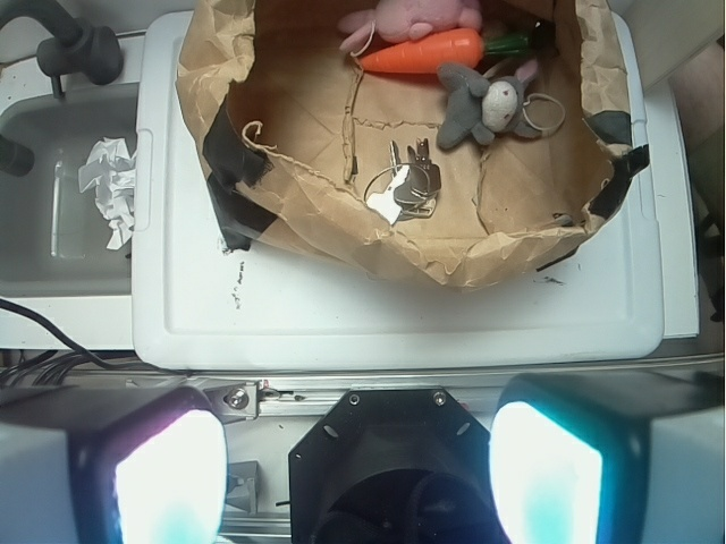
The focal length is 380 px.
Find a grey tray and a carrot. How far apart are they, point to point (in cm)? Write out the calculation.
Grey tray: pixel (45, 255), depth ≈ 30.2 cm
Carrot: pixel (422, 51), depth ≈ 26.7 cm
Gap in the image plane ≈ 34.5 cm
Depth gap = 30.2 - 26.7 = 3.5 cm
Straight-line distance = sqrt(gap in the image plane^2 + depth gap^2) = sqrt(34.5^2 + 3.5^2) = 34.7 cm
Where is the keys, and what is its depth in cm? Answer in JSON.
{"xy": [407, 188], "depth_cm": 28.8}
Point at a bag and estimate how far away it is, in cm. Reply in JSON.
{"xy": [342, 209], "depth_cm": 17.2}
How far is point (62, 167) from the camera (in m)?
0.307
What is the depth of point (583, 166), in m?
0.261
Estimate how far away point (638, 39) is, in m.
0.278
